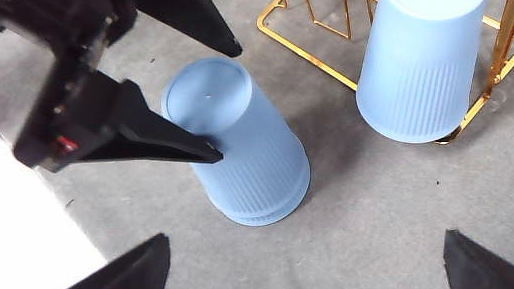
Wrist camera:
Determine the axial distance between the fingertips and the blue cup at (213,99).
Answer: 15.0 centimetres
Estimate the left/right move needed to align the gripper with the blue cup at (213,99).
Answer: 5.5 centimetres left
